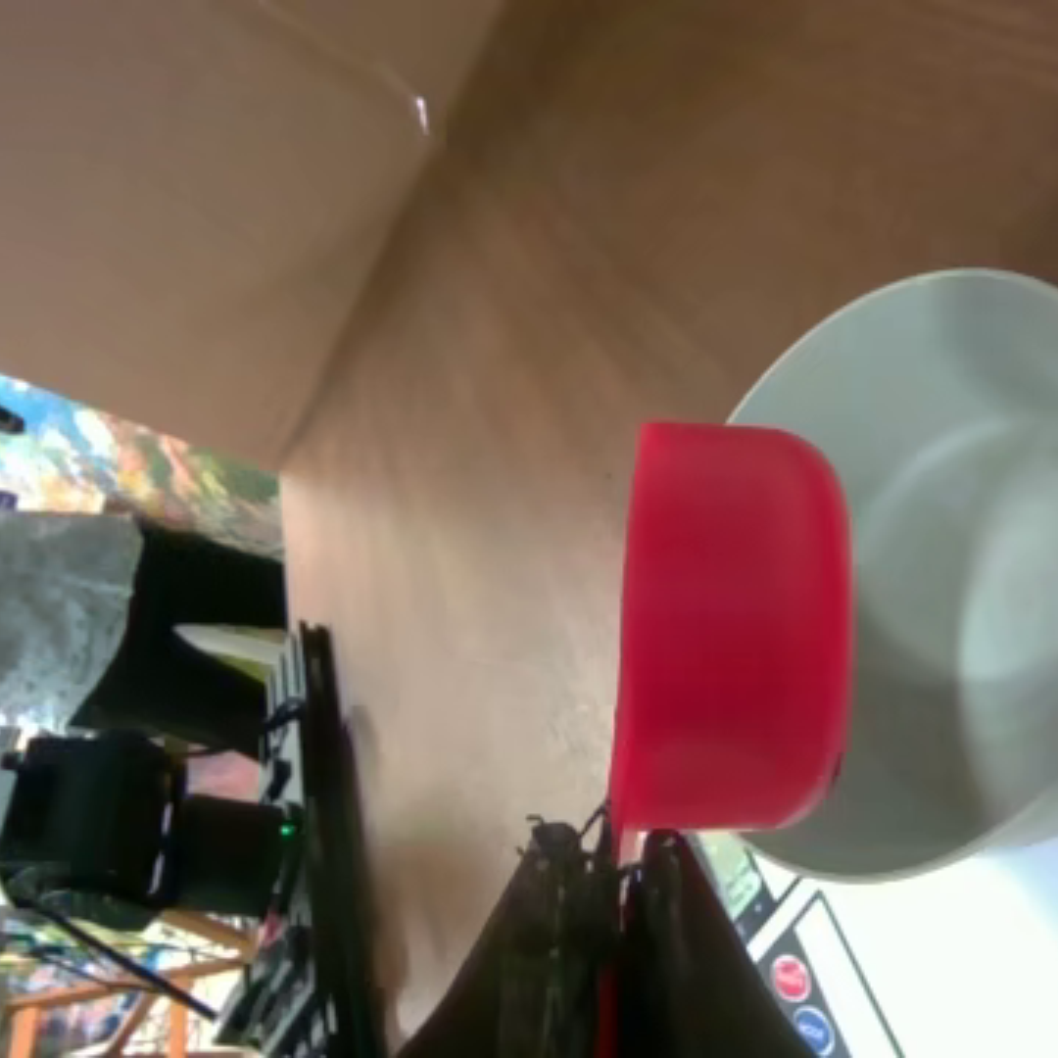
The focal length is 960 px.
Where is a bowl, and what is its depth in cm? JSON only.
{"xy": [965, 392], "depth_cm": 21.5}
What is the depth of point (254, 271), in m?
0.905
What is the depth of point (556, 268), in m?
0.569
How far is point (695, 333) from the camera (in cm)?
42.1
